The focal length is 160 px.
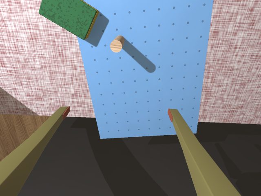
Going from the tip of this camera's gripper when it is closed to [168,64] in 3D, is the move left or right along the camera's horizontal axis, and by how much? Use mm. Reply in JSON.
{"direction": "right", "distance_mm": 92}

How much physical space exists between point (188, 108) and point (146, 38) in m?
0.195

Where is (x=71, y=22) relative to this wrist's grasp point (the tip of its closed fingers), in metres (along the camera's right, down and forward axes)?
(-0.093, -0.143, 0.135)

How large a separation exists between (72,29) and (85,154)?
57.1 cm

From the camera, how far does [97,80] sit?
1.151 feet

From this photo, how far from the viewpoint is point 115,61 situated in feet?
1.085

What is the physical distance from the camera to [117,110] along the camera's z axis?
0.386 metres

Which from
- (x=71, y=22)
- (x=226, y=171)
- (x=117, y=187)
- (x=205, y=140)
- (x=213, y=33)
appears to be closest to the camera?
(x=71, y=22)

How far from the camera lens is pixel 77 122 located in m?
0.909

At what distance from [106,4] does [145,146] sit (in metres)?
0.634

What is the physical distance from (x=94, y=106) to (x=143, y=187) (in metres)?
0.384

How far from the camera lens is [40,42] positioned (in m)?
0.317

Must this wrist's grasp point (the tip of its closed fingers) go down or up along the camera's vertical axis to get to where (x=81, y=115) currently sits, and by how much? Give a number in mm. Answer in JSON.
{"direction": "down", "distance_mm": 35}

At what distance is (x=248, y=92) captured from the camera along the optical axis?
358 millimetres

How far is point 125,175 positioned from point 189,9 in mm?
584

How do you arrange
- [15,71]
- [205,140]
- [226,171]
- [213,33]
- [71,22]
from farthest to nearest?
1. [205,140]
2. [226,171]
3. [15,71]
4. [213,33]
5. [71,22]

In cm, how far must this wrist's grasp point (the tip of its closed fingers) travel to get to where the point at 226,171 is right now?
71.3

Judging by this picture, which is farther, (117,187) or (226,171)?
(226,171)

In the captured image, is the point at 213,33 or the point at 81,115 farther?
the point at 81,115

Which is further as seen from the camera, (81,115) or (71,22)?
(81,115)

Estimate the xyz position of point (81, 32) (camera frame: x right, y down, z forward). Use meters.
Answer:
(-0.088, -0.119, 0.282)

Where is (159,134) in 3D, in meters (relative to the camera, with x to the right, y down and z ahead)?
(0.079, 0.098, 0.417)

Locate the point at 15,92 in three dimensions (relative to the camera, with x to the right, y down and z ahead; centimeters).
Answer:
(-27.4, -1.2, 36.9)

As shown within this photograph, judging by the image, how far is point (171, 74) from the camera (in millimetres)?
341

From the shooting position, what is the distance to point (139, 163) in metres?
0.666

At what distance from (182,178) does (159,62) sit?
0.502m

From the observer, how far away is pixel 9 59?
33.3 centimetres
